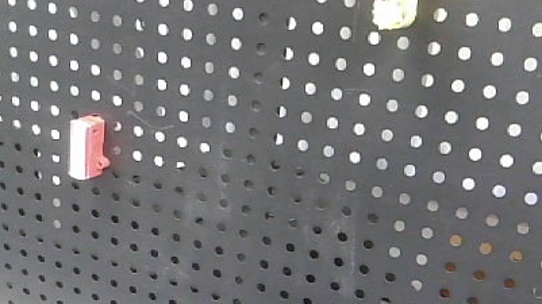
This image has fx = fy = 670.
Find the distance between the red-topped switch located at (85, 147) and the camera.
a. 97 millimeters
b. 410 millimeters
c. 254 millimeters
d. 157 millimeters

b

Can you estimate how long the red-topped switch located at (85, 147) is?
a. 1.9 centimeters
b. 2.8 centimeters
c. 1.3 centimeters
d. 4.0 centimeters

d

